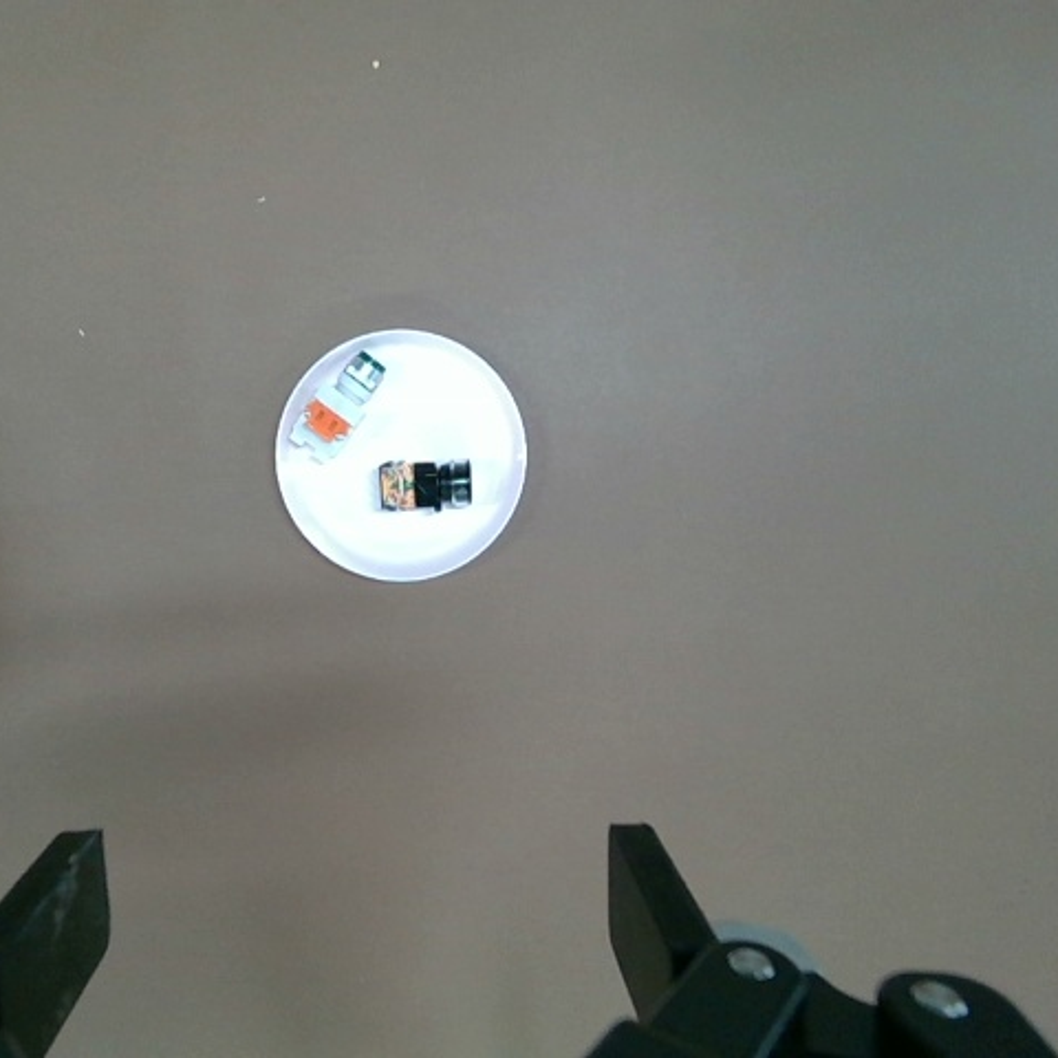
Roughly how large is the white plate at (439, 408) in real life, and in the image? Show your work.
Real size ≈ 18.3 cm
Opposite edges: (401, 331), (401, 580)
Size in the image = 580 − 331 = 249 px
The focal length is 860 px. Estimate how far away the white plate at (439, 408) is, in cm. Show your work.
Depth = focal length × real size ÷ size in the image = 860 × 18.3 ÷ 249 = 63.2 cm
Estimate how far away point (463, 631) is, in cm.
65.3
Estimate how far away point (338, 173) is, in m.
0.62
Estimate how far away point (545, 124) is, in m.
0.62
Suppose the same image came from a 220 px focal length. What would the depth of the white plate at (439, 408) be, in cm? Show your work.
Depth = focal length × real size ÷ size in the image = 220 × 18.3 ÷ 249 = 16.2 cm
